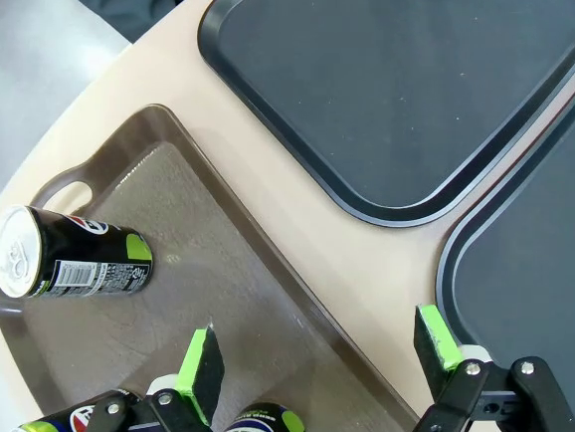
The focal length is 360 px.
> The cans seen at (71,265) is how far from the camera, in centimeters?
Its depth is about 17.7 cm.
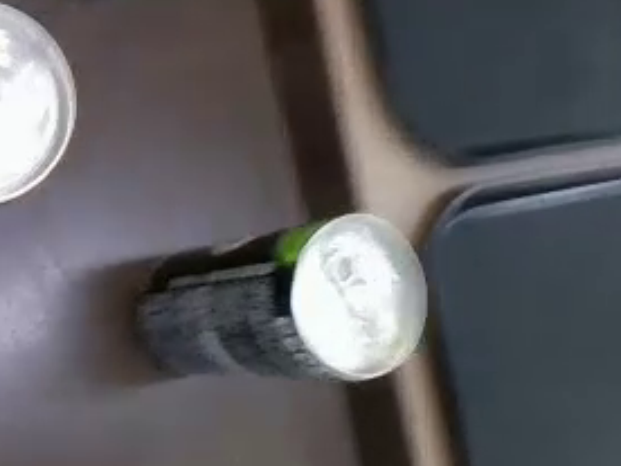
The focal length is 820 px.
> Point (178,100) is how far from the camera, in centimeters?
Its depth is about 35.9 cm.
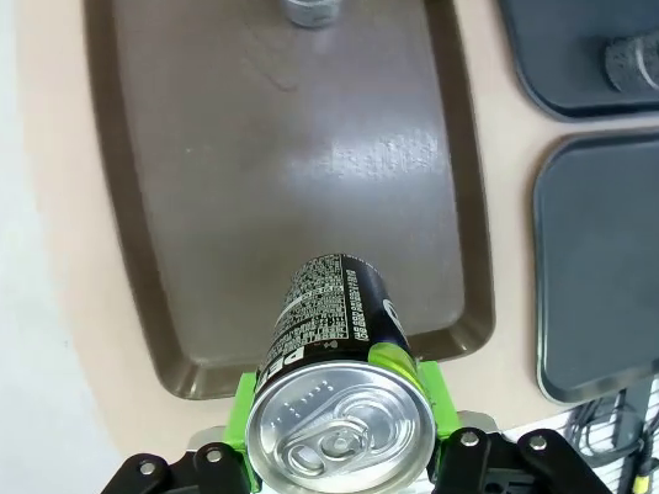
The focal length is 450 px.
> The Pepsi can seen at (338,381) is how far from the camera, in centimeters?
Its depth is about 10.9 cm.
